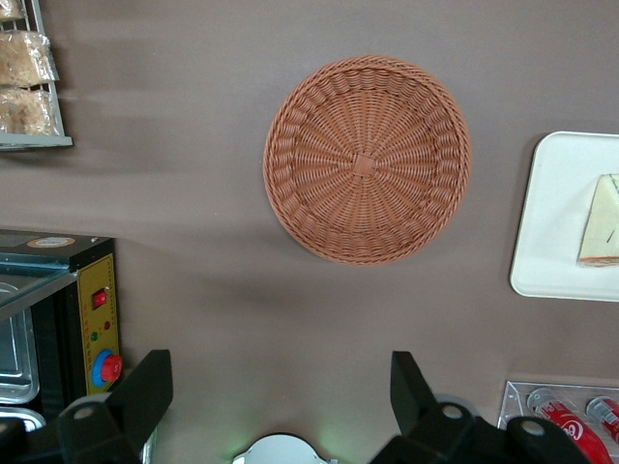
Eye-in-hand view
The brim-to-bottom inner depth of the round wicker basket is 1.9 in.
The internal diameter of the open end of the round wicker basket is 10.8 in.
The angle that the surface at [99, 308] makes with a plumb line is 3 degrees.
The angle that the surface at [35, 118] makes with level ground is 16 degrees.
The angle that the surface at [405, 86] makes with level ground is 63 degrees.
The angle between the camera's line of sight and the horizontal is 77 degrees.
